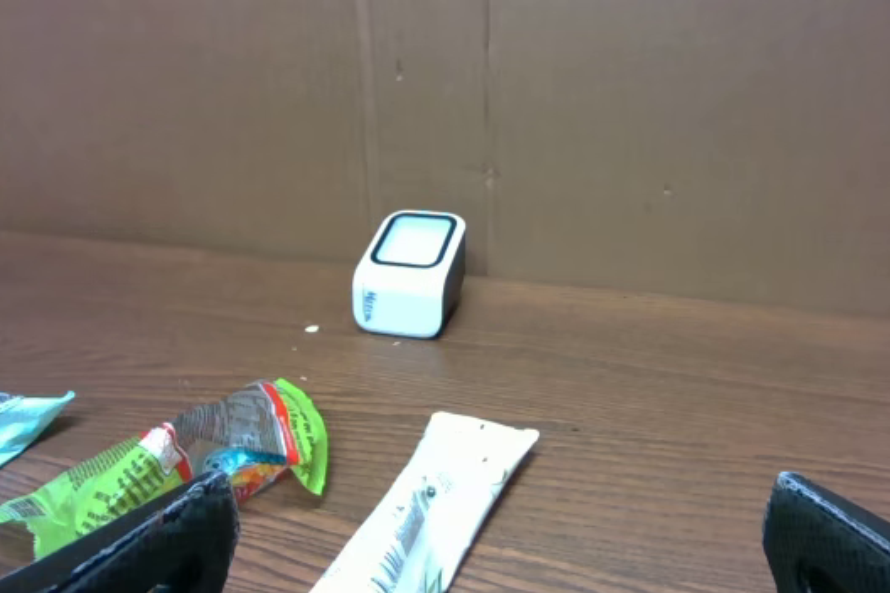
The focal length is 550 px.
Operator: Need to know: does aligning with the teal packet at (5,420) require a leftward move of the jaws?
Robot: yes
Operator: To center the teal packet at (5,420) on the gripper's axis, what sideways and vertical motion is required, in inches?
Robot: left: 13.2 inches and down: 6.1 inches
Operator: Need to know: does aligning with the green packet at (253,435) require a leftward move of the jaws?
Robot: yes
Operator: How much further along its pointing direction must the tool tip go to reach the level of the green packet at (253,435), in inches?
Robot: 7.7 inches
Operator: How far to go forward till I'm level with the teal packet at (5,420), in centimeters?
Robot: 22.7 centimeters
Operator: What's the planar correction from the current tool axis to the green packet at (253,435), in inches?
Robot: left: 5.9 inches and down: 5.6 inches
